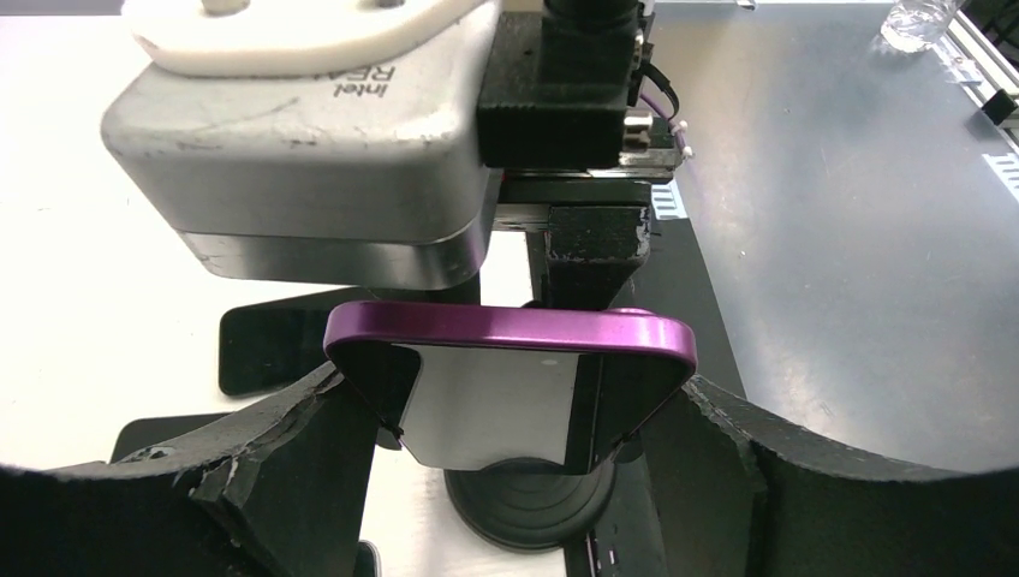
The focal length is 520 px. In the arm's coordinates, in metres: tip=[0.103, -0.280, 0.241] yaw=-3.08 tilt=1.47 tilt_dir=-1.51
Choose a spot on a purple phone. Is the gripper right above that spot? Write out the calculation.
Purple phone: pixel (496, 385)
Where the gripper would land: (494, 511)
Offset right in the picture ≈ -0.004 m
Offset up in the picture ≈ -0.022 m (as if seen from straight overhead; perspective puts the point's pixel above the landing spot)
Picture right, in the arm's axes = (cos(yaw), sin(yaw)) = (cos(-3.08), sin(-3.08)) = (-0.998, -0.062)
Picture up, in the arm's axes = (-sin(yaw), cos(yaw)) = (0.062, -0.998)
Move = offset right · picture right + offset up · picture up = -0.004 · (-0.998, -0.062) + (-0.022) · (0.062, -0.998) = (0.003, 0.022) m
Goal = tip + move = (0.103, -0.280) + (0.003, 0.022) = (0.106, -0.258) m
Length of the move = √(0.003² + 0.022²) = 0.022 m
Lined up (within 0.02 m)? 0.022 ≥ 0.02, so no
